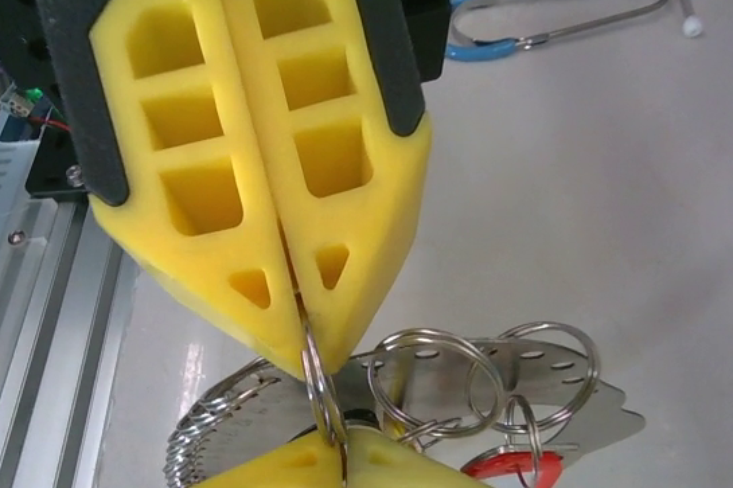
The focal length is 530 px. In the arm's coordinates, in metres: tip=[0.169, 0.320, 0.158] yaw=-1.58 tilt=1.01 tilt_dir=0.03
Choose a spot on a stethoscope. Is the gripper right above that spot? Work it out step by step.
Stethoscope: at (464, 49)
Where the gripper would land: (345, 459)
Offset right in the image: about 0.073 m
Offset up in the image: about 0.295 m
Image right, in the arm's axes = (cos(yaw), sin(yaw)) = (cos(-1.58), sin(-1.58)) = (-0.009, -1.000)
Image up, in the arm's axes = (-sin(yaw), cos(yaw)) = (1.000, -0.009)
Move = offset right * image right + offset up * image up = 0.073 * (-0.009, -1.000) + 0.295 * (1.000, -0.009) = (0.294, -0.076) m
New position = tip + move = (0.169, 0.320) + (0.294, -0.076) = (0.463, 0.244) m
Distance to move = sqrt(0.294^2 + (-0.076)^2) = 0.304 m
Lined up (within 0.02 m)? 0.304 >= 0.02, so no
